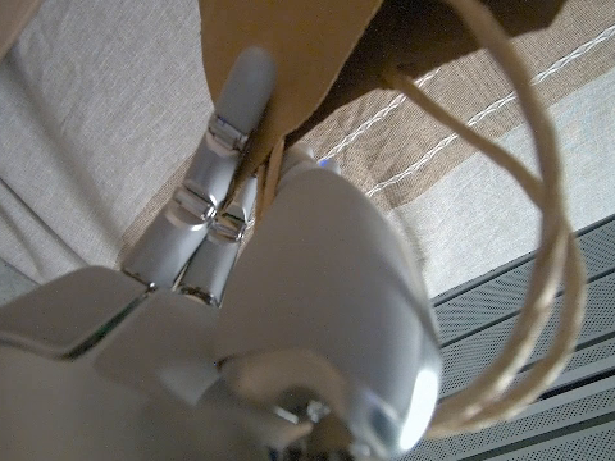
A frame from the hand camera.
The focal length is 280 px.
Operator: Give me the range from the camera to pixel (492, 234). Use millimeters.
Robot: Its depth is about 623mm.
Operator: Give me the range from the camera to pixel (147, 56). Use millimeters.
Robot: Its depth is about 408mm.
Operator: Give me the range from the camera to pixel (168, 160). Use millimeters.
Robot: Its depth is about 484mm.
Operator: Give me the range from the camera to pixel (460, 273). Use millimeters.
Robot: Its depth is about 670mm.
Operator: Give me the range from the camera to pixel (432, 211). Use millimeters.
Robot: Its depth is about 575mm.
